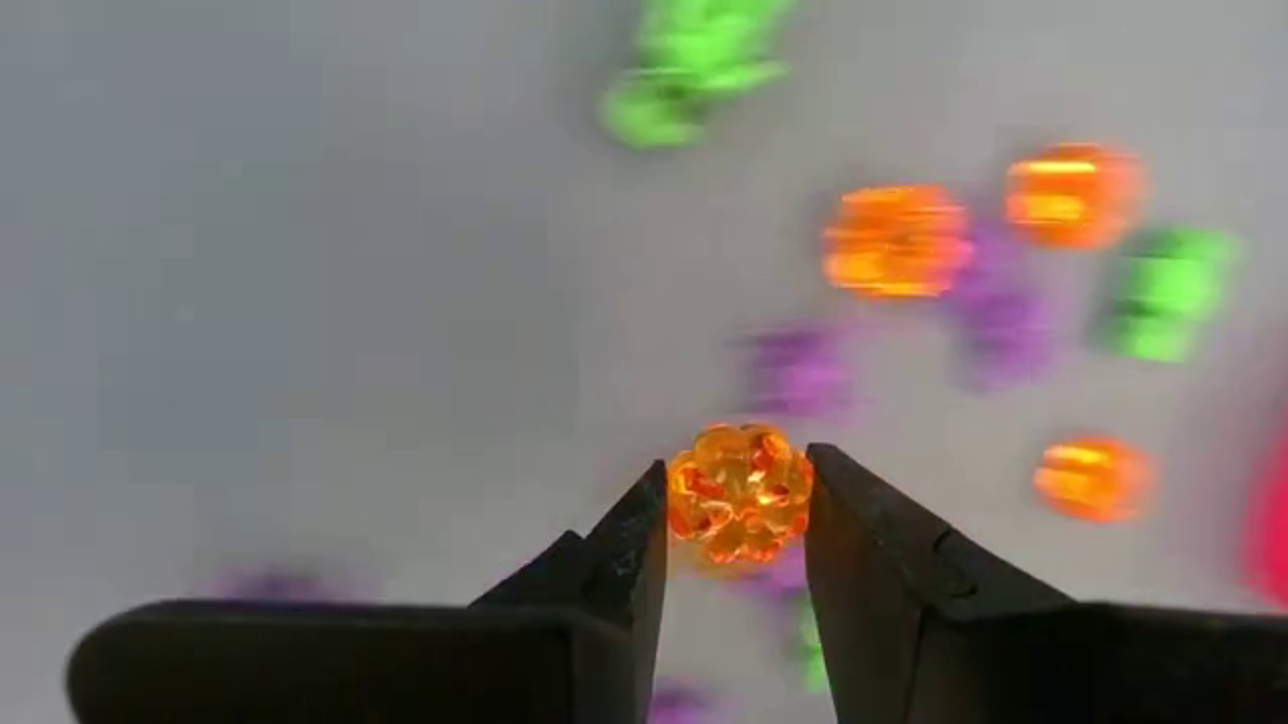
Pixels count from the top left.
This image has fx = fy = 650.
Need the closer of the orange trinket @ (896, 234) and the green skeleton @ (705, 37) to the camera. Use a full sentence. Weighing the orange trinket @ (896, 234) against the green skeleton @ (705, 37) for camera distance, the nearer is the green skeleton.
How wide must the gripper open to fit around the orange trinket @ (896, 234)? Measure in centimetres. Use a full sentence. The orange trinket @ (896, 234) has a width of 2.3 cm.
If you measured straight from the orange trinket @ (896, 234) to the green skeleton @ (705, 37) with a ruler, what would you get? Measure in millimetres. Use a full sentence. The segment joining the orange trinket @ (896, 234) and the green skeleton @ (705, 37) has a length of 56 mm.
